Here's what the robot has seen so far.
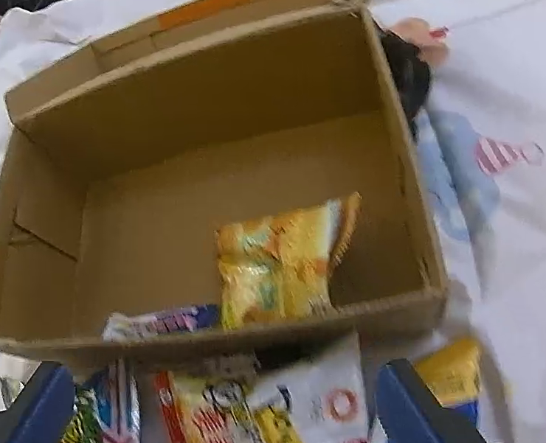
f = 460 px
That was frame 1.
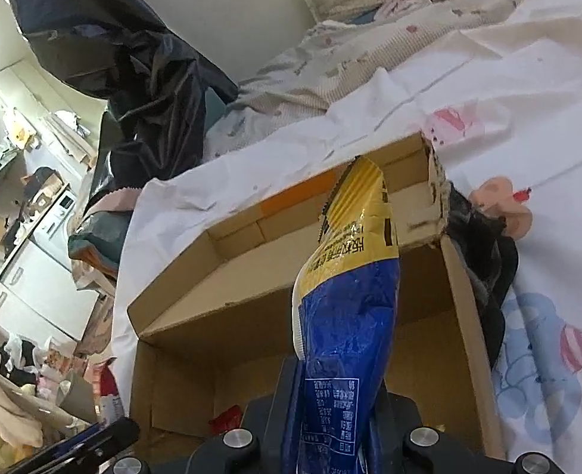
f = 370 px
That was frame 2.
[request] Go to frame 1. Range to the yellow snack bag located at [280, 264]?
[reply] 259 mm.
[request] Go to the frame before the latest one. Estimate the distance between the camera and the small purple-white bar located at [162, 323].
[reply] 299 mm.
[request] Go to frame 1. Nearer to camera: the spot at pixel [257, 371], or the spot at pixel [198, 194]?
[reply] The spot at pixel [257, 371].
